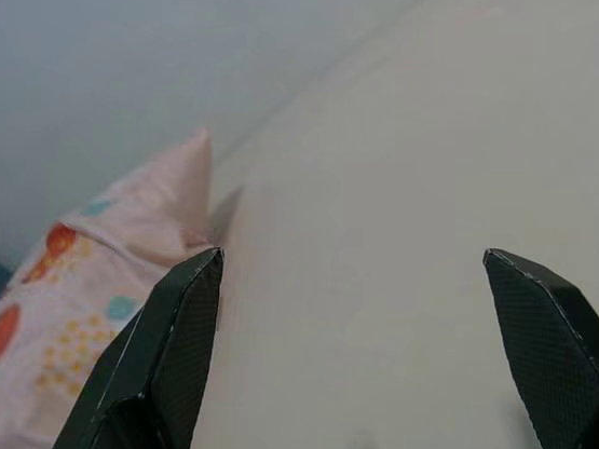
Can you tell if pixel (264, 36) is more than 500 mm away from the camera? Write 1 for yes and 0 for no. 1
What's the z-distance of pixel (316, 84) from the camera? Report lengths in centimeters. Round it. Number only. 94
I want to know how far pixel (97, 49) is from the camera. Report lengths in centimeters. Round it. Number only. 87
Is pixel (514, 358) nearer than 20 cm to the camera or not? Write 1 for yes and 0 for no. 1
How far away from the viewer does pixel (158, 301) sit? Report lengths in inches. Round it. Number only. 3
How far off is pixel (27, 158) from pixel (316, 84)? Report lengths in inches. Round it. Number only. 26
